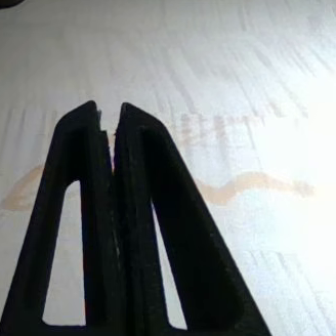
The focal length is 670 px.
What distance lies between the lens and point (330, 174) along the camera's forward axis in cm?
44.2

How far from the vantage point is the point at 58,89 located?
472mm

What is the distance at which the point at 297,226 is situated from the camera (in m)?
0.40

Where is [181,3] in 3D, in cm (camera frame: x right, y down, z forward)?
(1.0, -14.9, 61.1)

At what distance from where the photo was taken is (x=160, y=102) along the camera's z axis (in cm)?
47.6

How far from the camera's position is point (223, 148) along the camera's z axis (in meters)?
0.45

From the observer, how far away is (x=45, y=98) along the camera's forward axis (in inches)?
18.13

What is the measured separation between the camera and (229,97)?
0.50 metres

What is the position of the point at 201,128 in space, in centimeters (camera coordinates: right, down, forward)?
(2.0, -2.7, 46.1)

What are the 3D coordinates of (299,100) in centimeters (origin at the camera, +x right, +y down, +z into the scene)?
(9.2, -4.9, 50.4)

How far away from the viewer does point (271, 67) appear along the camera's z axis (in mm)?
536

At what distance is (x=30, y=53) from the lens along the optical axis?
19.92 inches
